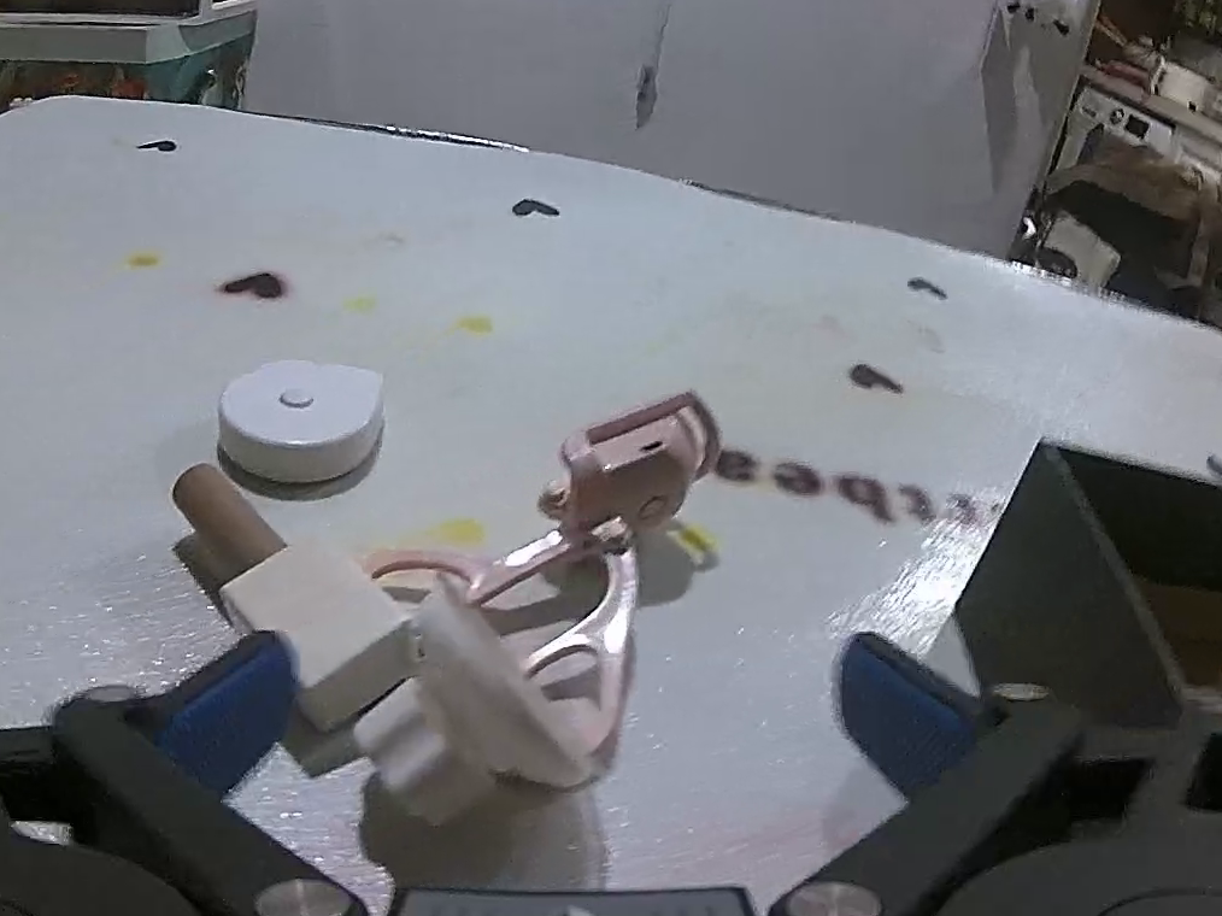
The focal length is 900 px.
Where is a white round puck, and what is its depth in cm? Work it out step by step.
Pixel: (303, 420)
Edges: (218, 423), (383, 423)
Span in the image = 383 - 218 = 165 px
Real span ~ 5.3 cm
Distance = focal length * real span / span in the image = 900 * 5.3 / 165 = 28.9 cm
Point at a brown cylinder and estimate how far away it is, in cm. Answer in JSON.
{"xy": [229, 518], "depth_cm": 22.4}
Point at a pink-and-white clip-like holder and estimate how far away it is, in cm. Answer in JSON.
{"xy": [547, 640], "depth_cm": 23.7}
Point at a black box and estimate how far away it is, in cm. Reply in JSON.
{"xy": [1029, 616], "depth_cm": 22.7}
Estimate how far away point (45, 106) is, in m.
0.565
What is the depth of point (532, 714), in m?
0.162
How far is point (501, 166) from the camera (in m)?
0.578
